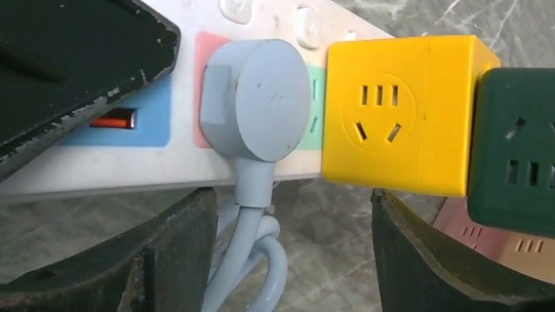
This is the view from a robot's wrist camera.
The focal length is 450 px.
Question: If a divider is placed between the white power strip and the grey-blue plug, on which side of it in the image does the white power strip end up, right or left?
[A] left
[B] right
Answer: [A]

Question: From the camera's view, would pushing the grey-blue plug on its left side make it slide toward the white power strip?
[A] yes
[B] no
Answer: [B]

